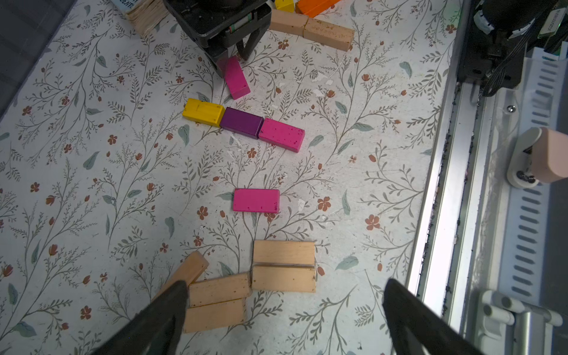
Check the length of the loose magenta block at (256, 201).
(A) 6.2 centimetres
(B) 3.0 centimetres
A
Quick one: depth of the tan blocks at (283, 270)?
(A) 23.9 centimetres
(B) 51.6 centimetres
A
